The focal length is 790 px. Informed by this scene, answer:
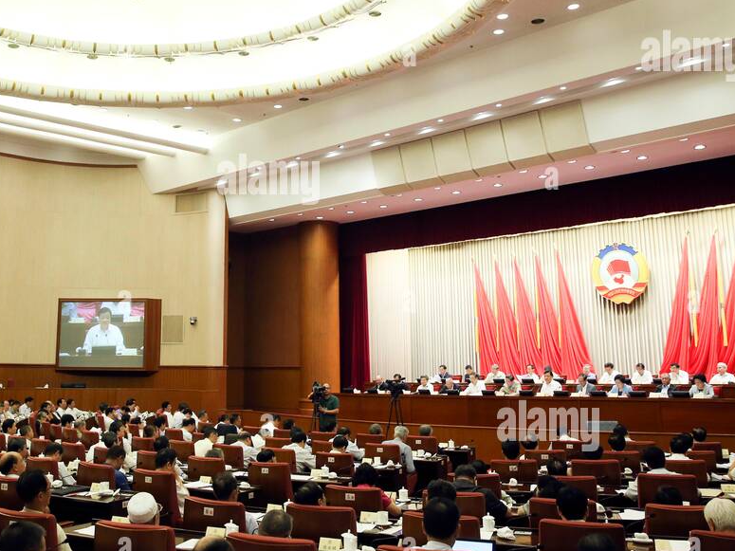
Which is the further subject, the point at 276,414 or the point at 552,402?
the point at 276,414

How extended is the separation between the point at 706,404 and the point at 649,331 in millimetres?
4541

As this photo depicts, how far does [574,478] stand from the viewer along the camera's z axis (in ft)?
22.2

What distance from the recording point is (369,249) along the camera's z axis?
19579mm

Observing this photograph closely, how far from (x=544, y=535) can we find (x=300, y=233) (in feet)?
51.1

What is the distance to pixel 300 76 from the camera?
13507mm

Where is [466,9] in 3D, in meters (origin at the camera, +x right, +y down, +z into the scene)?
(1.23, -3.36, 10.06)

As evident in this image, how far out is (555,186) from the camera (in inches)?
626

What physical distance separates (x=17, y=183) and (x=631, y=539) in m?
15.4

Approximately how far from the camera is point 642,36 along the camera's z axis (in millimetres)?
10806

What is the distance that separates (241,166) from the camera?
1603 centimetres

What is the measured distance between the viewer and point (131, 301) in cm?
1719

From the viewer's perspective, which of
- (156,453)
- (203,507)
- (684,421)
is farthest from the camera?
(684,421)

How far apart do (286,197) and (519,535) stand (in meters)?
12.8

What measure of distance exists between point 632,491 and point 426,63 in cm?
780

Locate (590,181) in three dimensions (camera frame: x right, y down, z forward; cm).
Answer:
(434, -187, 1621)

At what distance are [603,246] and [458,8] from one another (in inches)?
308

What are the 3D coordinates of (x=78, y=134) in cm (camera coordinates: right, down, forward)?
(-596, -291, 1564)

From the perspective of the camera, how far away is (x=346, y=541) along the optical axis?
4547mm

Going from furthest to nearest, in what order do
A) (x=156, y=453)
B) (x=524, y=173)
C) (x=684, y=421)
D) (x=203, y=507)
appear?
(x=524, y=173) > (x=684, y=421) > (x=156, y=453) > (x=203, y=507)

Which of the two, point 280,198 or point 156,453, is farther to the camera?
point 280,198

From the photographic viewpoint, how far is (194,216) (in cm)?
1755

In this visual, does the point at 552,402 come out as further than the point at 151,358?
No
